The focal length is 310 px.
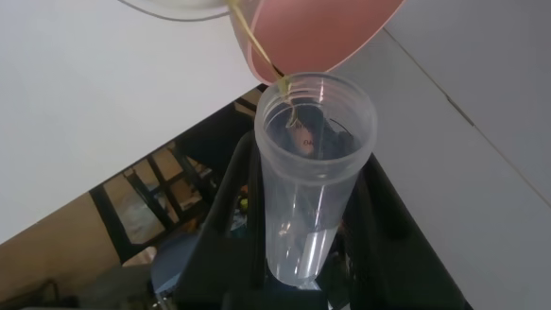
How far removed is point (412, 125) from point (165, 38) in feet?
1.224

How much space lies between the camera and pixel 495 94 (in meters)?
0.308

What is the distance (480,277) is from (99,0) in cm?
50.6

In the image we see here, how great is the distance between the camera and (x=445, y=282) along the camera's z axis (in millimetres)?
68

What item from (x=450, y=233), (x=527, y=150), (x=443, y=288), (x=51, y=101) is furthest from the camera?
(x=450, y=233)

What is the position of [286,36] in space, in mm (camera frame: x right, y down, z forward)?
(10, -101, 262)

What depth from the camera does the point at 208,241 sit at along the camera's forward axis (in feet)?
0.255

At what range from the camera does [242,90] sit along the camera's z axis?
0.369 metres

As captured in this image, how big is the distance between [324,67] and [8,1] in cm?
21.2

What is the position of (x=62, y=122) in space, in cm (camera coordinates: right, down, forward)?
(-17.2, -2.6, 24.5)

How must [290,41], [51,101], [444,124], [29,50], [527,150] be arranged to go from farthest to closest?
[444,124], [527,150], [290,41], [51,101], [29,50]

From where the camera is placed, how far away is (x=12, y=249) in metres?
1.162

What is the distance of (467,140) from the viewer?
0.382 m

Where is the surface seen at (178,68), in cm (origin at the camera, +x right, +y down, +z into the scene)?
(-8.6, -7.7, 27.2)

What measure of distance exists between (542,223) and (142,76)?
44.7cm

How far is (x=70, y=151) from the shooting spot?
0.920ft

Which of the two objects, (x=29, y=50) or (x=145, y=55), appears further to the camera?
(x=145, y=55)

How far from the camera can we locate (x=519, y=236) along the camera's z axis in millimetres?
383

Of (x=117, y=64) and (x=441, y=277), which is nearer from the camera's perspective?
(x=441, y=277)

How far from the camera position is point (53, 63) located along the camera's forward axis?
19.8 centimetres

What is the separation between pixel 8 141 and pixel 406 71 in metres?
0.433

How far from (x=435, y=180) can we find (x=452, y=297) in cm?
43.6
